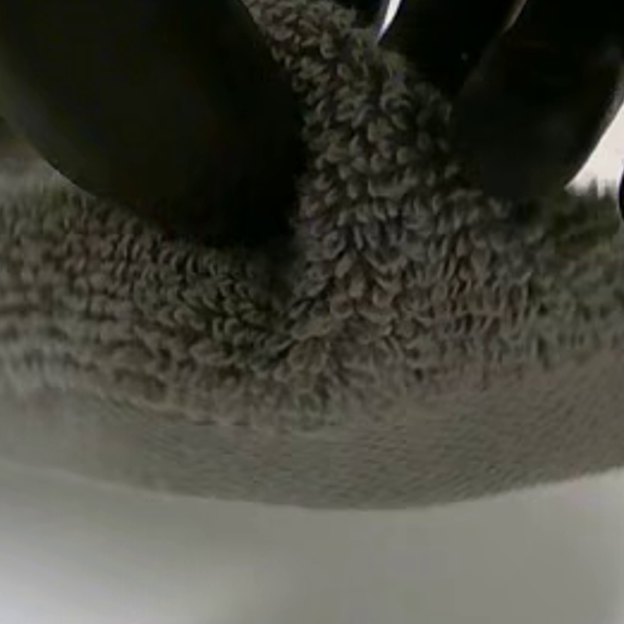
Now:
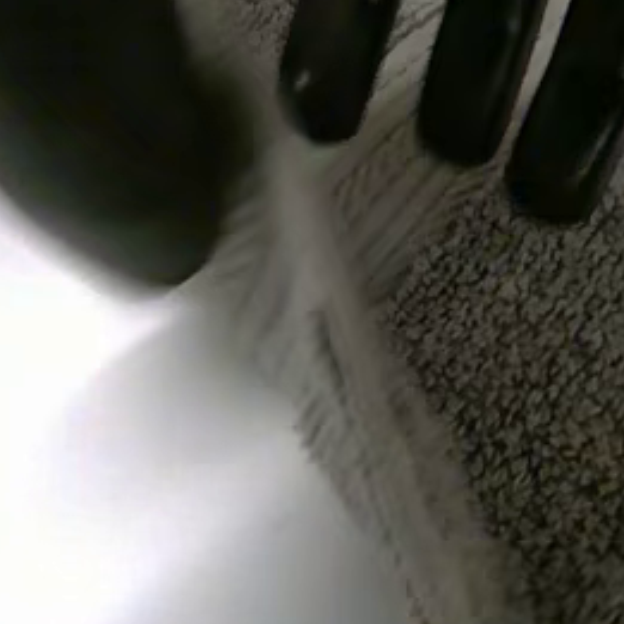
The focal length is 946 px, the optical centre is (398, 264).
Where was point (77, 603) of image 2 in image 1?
out of view
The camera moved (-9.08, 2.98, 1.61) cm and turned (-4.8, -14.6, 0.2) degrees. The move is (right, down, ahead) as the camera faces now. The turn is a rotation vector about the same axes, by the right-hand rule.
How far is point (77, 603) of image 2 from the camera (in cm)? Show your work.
In image 1: out of view, so can't triangulate
Estimated depth: about 19.5 cm
